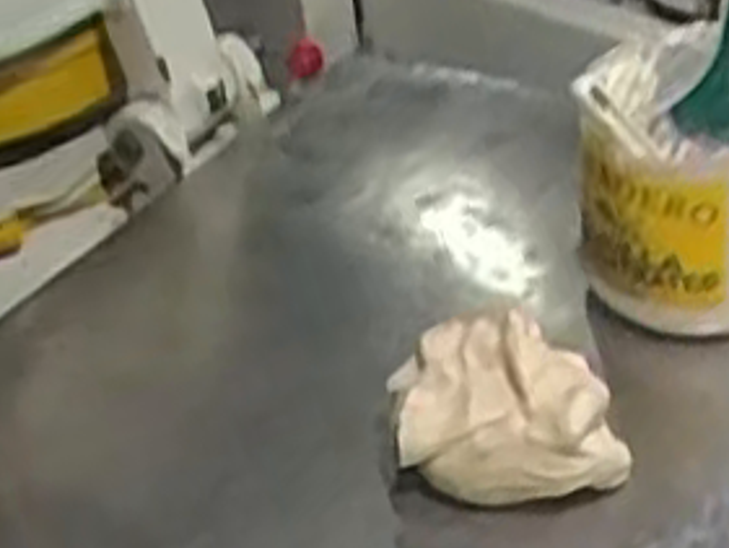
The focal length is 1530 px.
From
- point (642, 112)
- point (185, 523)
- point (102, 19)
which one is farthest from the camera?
point (102, 19)

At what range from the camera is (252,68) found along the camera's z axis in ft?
4.340

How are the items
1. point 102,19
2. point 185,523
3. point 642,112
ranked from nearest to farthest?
point 185,523 → point 642,112 → point 102,19

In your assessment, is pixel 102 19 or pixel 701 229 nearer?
pixel 701 229

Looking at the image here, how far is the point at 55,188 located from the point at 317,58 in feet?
1.284

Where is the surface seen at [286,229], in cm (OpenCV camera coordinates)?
(-5.9, -3.3, 117.6)

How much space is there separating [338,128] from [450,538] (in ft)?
1.553

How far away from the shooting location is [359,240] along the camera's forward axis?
1167mm

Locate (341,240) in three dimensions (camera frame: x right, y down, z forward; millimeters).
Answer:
(-18, -25, 1166)

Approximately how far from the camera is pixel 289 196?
1205mm

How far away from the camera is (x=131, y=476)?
98.0cm

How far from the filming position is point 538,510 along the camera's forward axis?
0.899 metres

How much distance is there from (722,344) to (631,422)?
0.095m

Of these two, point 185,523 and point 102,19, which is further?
point 102,19

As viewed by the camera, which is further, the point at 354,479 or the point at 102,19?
the point at 102,19

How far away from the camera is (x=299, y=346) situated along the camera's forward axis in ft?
3.432

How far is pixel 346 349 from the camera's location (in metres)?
1.062

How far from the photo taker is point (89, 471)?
103.4 centimetres

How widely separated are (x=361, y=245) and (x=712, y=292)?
11.78 inches

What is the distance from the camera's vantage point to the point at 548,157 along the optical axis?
1219mm

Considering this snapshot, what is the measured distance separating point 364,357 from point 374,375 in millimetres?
16

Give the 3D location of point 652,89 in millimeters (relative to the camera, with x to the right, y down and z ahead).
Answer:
(196, -125, 1041)

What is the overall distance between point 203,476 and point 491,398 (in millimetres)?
197
